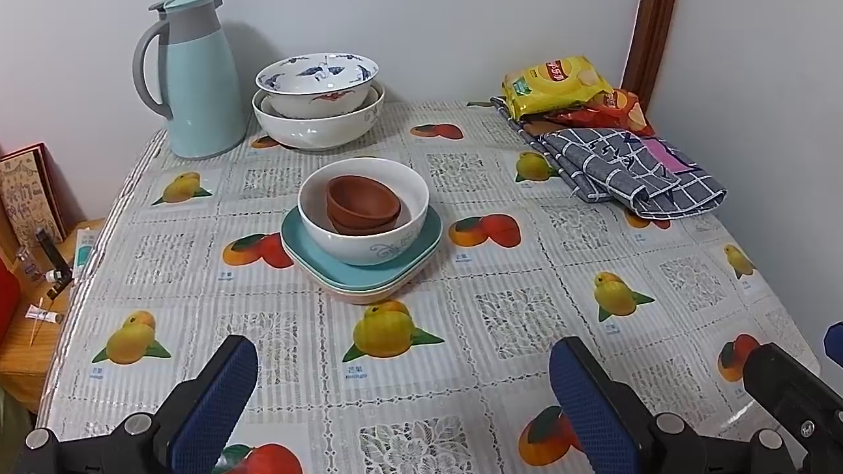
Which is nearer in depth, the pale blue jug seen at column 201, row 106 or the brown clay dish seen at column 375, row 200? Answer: the brown clay dish
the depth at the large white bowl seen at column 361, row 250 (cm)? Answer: about 33.7 cm
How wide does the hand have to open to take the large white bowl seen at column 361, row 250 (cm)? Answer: about 11.7 cm
